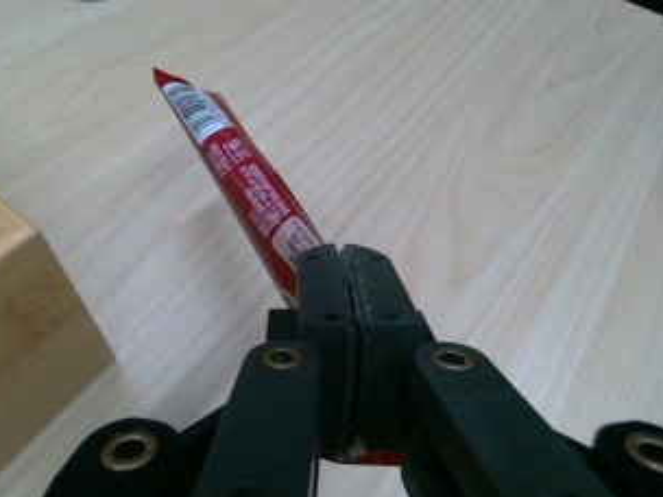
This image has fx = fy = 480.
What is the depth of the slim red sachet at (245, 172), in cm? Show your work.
True span ≈ 1.6 cm
Endpoints: (222, 186), (265, 161)
Span in pixels = √((265 - 222)² + (186 - 161)²) = 50 px
Depth = focal length × true span / span in pixels = 480 × 1.6 / 50 = 15.4 cm
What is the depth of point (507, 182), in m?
0.23
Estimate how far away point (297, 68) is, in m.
0.26
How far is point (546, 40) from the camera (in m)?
0.30
